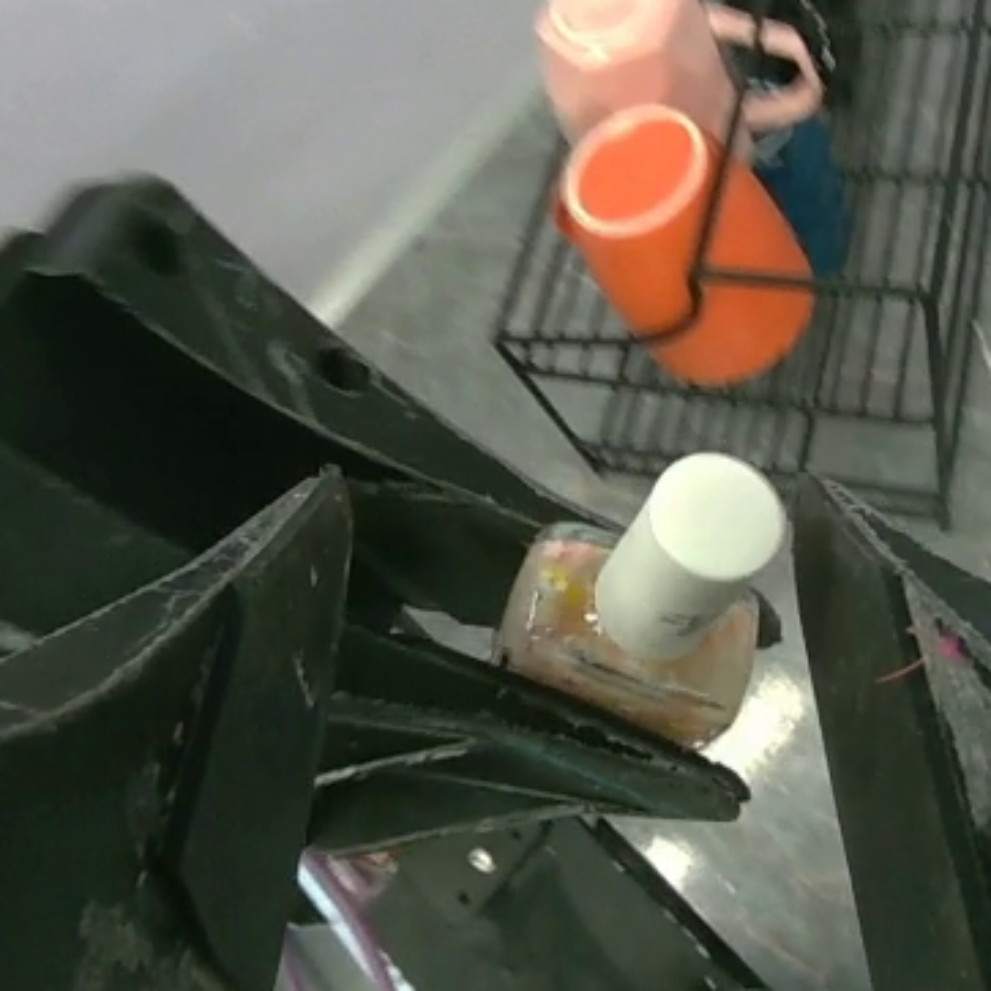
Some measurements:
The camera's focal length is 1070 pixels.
Q: Reading the photo row by row from the top, which of the pink cup at <629, 36> or the small polish bottle at <634, 623> would you reach first?
A: the pink cup
Q: If the pink cup at <629, 36> and the small polish bottle at <634, 623> swapped places, would the pink cup at <629, 36> look bigger to the camera afterward?
A: yes
